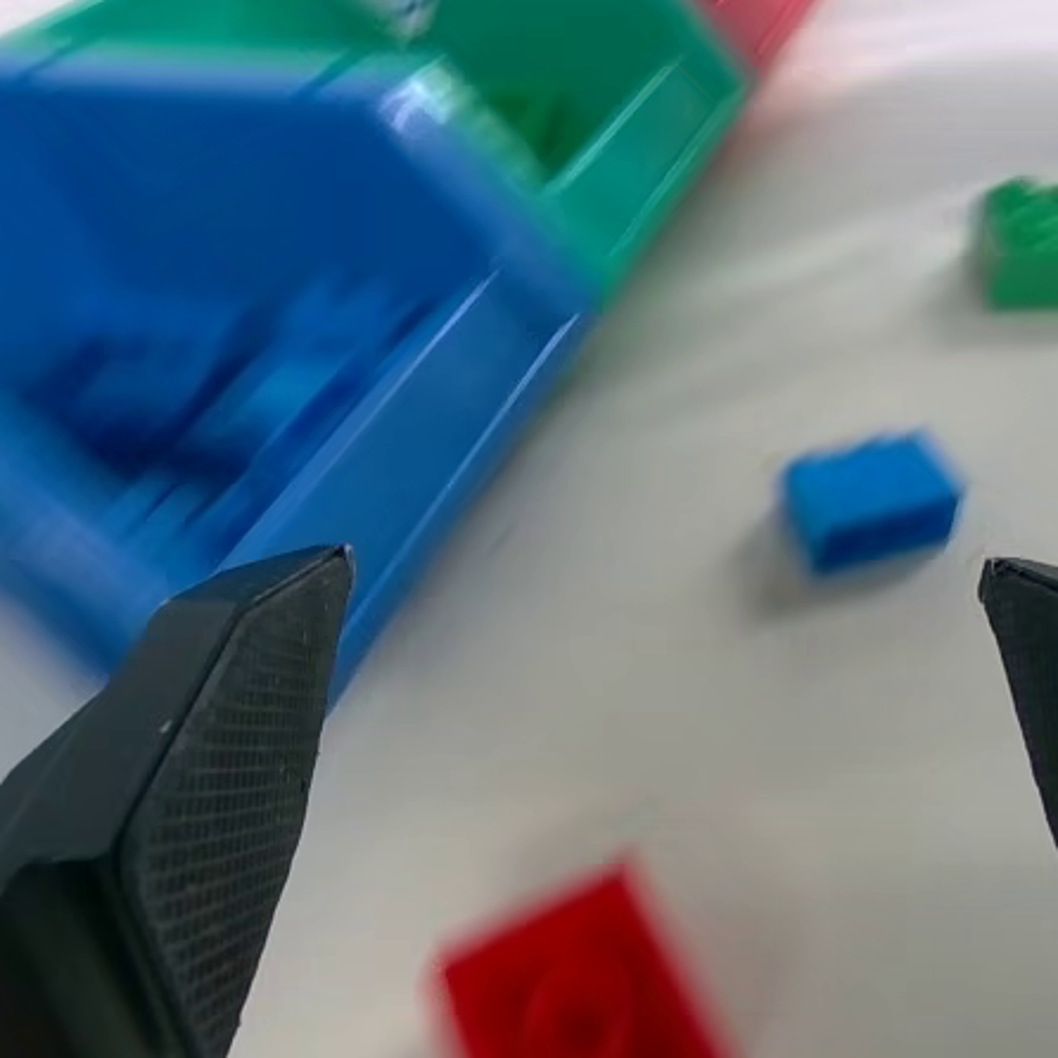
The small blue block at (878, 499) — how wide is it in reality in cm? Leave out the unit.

2.3

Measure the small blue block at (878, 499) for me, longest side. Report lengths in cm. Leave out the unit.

3.4

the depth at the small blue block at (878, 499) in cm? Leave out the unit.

18.8

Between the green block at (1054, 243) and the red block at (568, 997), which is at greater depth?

green block

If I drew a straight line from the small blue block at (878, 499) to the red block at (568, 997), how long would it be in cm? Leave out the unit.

11.2

